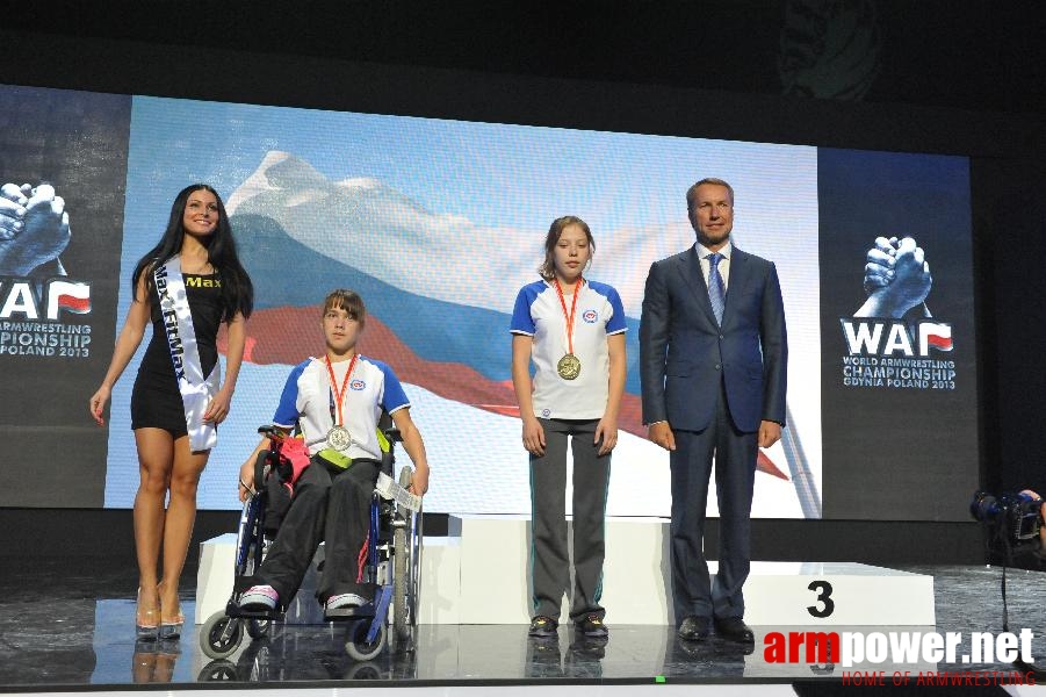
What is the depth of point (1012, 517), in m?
2.182
